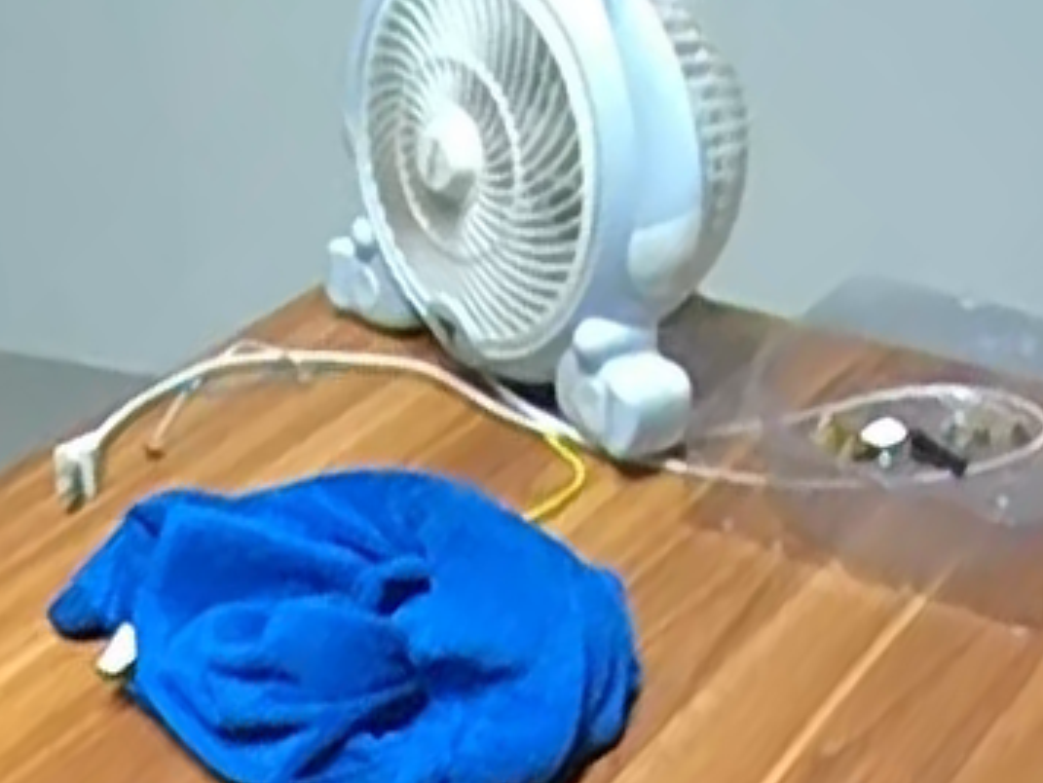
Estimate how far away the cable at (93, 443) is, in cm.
92.5
